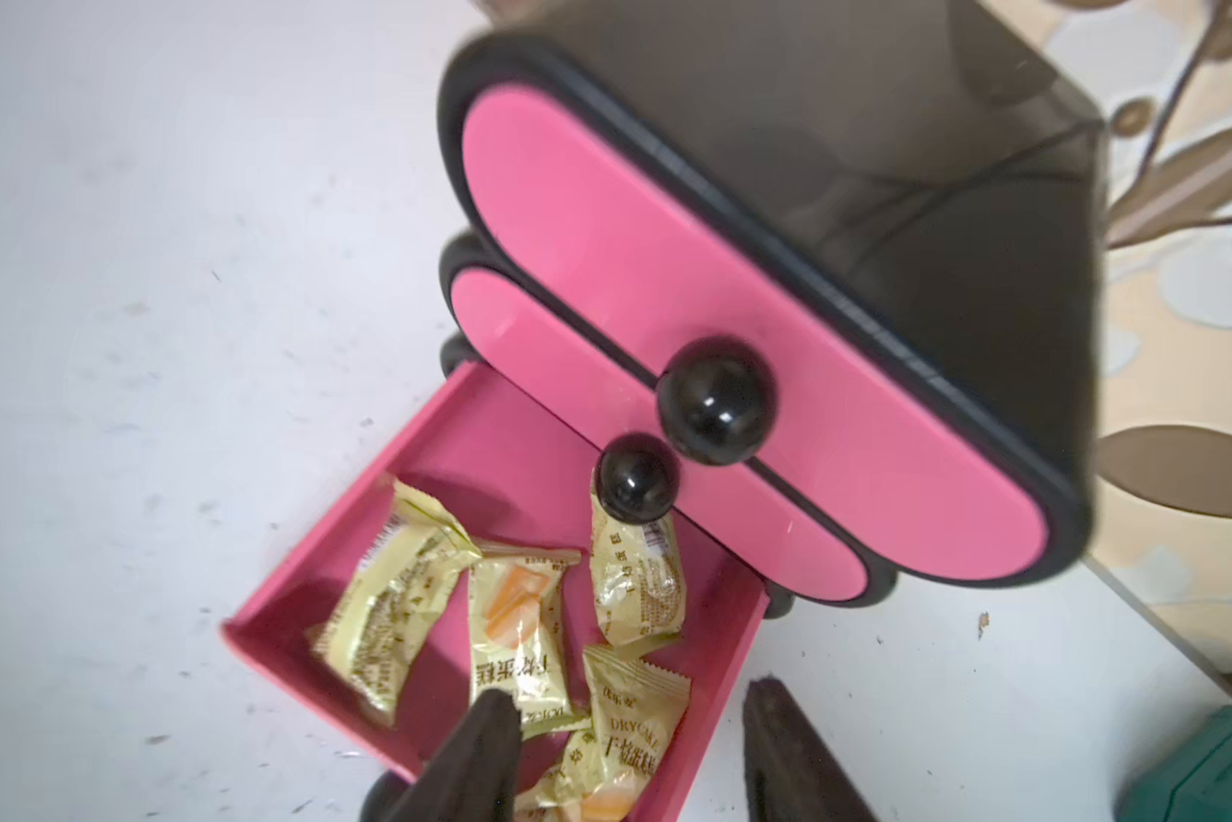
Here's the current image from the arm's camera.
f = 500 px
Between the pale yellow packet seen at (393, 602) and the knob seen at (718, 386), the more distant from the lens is the pale yellow packet.
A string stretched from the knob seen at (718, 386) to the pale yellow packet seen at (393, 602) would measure 149 millimeters.
